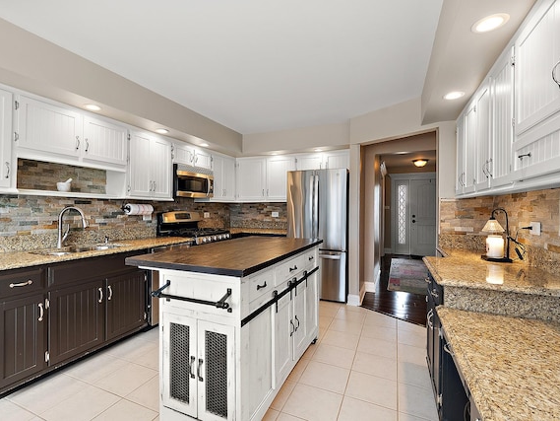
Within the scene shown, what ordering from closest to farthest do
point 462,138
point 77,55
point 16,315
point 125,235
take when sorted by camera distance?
point 16,315, point 77,55, point 462,138, point 125,235

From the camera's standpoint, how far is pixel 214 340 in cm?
160

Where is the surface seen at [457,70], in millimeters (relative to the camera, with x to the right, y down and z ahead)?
(1202, -952, 2067)

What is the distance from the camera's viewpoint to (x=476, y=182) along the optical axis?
2.32 m

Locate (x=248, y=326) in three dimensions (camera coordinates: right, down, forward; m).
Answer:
(-0.18, 0.64, 1.62)

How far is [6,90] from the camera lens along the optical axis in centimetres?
216

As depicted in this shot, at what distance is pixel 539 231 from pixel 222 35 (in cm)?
260

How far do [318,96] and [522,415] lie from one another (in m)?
3.24

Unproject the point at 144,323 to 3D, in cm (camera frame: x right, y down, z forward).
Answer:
(-144, 120, 304)

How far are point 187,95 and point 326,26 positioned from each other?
1851 millimetres

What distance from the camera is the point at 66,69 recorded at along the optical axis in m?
2.31

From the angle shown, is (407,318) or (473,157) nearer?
(473,157)

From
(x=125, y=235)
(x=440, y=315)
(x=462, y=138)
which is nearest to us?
(x=440, y=315)

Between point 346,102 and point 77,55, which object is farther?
point 346,102

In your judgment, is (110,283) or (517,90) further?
(110,283)

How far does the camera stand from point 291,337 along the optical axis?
2.28 meters

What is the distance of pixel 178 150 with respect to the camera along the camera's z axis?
405 centimetres

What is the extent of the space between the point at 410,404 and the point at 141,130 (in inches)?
145

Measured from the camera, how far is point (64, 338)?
2276 millimetres

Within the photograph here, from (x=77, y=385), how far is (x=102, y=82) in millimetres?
2547

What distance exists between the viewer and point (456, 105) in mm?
2734

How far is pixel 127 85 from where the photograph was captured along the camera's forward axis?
2.88m

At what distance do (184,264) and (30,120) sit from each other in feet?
6.51
